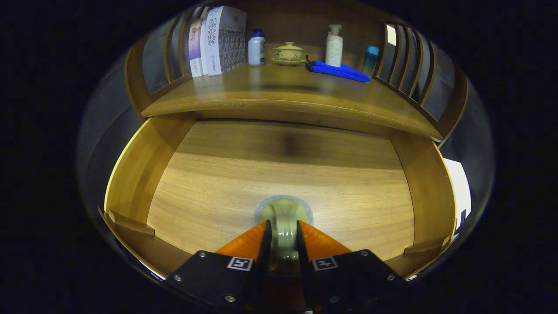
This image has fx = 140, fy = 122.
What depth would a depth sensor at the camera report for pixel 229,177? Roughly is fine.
197 millimeters

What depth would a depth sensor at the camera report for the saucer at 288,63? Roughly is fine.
258 millimeters

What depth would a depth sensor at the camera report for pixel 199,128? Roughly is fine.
264 millimeters

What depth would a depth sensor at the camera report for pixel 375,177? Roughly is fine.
203 millimeters

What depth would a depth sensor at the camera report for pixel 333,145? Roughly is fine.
242 millimeters

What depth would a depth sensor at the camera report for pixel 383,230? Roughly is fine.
145 millimeters

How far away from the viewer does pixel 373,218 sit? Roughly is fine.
159 millimeters

